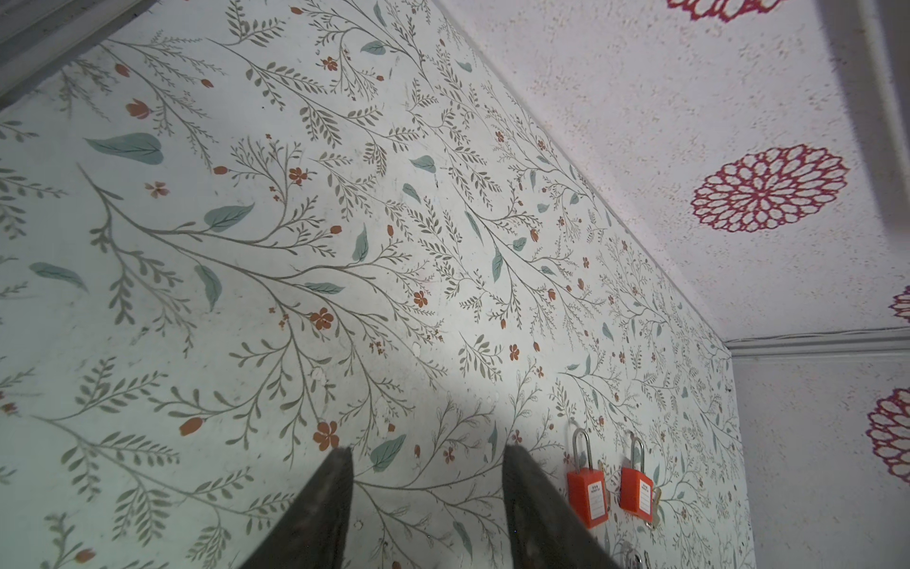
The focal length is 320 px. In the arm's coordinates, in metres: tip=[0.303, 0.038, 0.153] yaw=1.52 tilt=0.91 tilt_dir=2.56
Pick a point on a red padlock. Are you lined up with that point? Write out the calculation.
Red padlock: at (589, 499)
Where the gripper would land if it went straight down: (302, 419)
Offset right in the picture ≈ 0.296 m
Offset up in the picture ≈ -0.091 m
Picture right, in the arm's axes = (cos(yaw), sin(yaw)) = (cos(1.52), sin(1.52)) = (0.051, 0.999)
Picture up, in the arm's axes = (-sin(yaw), cos(yaw)) = (-0.999, 0.051)
Move = offset right × picture right + offset up × picture up = 0.296 × (0.051, 0.999) + (-0.091) × (-0.999, 0.051) = (0.106, 0.291) m
Target = tip + move = (0.303, 0.038) + (0.106, 0.291) = (0.409, 0.329) m
Distance to move = √(0.106² + 0.291²) = 0.310 m
Lined up (within 0.02 m)? 0.310 ≥ 0.02, so no
